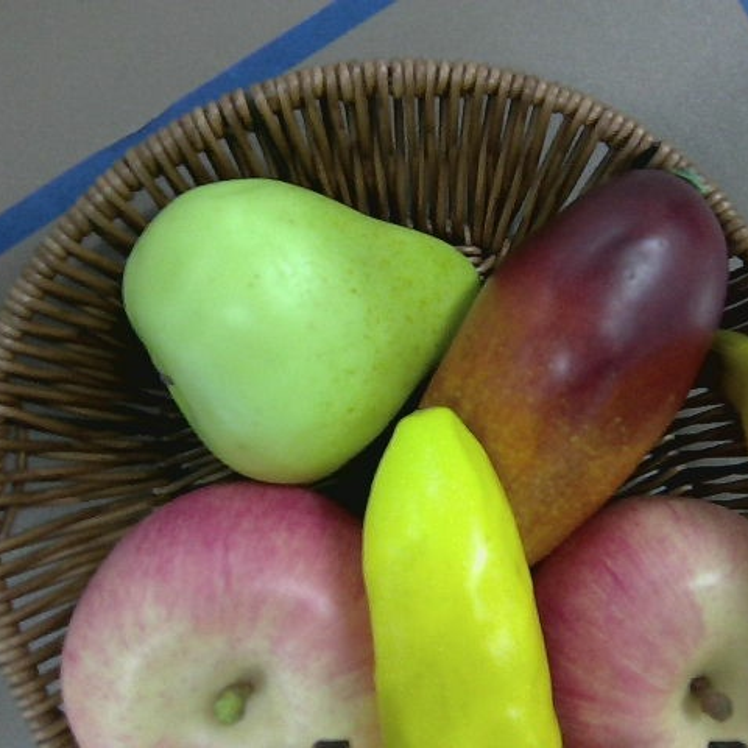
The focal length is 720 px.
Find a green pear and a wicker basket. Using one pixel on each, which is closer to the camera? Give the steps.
Green pear: at (292, 315), depth ≈ 15.9 cm
Wicker basket: at (457, 151), depth ≈ 20.6 cm
Comparison: 15.9 < 20.6
Closer: green pear
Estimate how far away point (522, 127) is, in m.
0.20
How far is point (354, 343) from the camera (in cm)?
16.4
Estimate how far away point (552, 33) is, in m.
0.23
